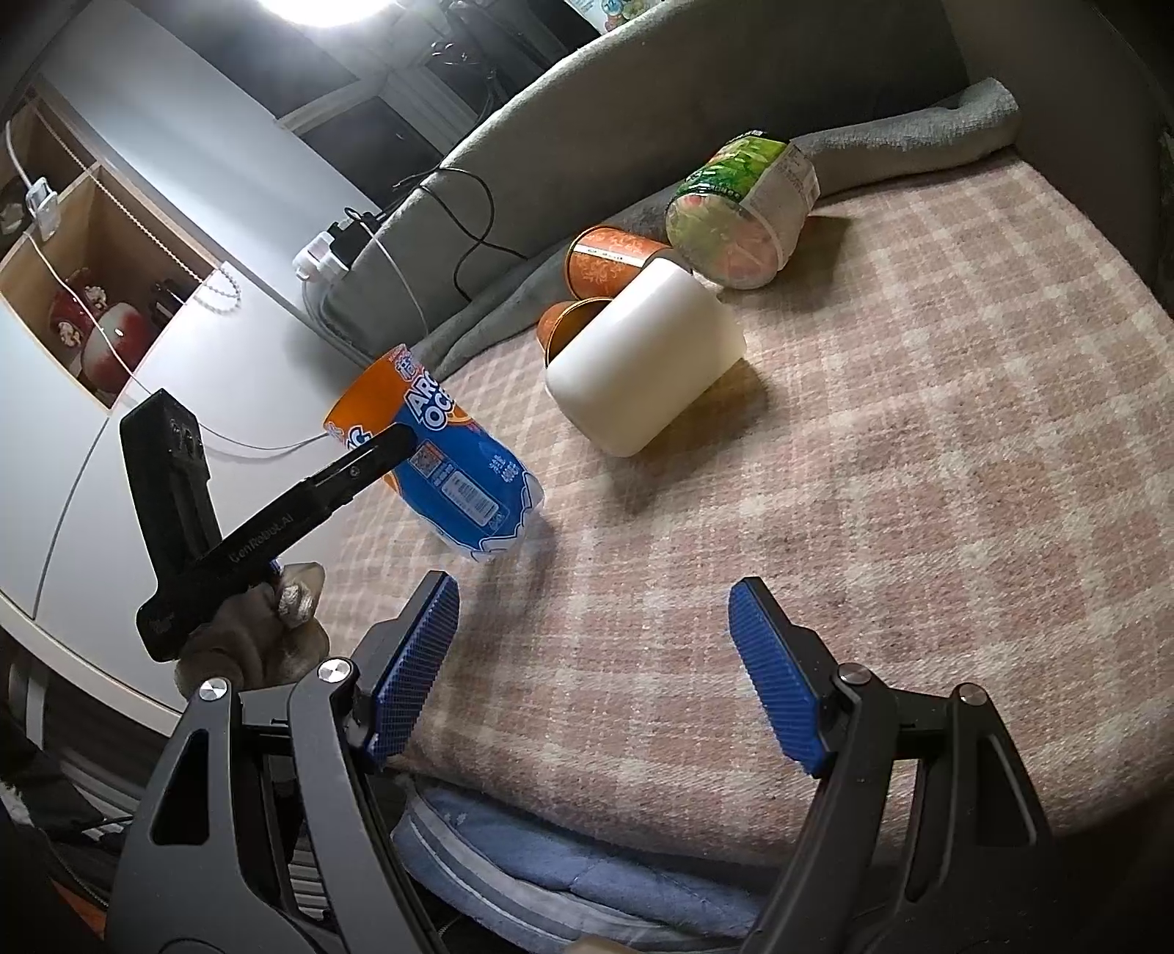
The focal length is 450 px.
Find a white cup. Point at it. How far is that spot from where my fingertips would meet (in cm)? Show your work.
Where the fingertips would meet: pixel (594, 588), depth ≈ 12.9 cm
White cup: pixel (666, 339), depth ≈ 21.1 cm
Ahead = object depth - fingertip depth = 21.1 - 12.9 = 8.2 cm
Right of the fingertips ≈ 3.6 cm
Down from the fingertips ≈ -9.6 cm
Total distance = √(ahead² + right² + down²) = √(8.2² + 3.6² + (-9.6)²) = 13.1 cm
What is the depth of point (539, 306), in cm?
43.8
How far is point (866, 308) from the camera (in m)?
0.204
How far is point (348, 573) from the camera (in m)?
0.442
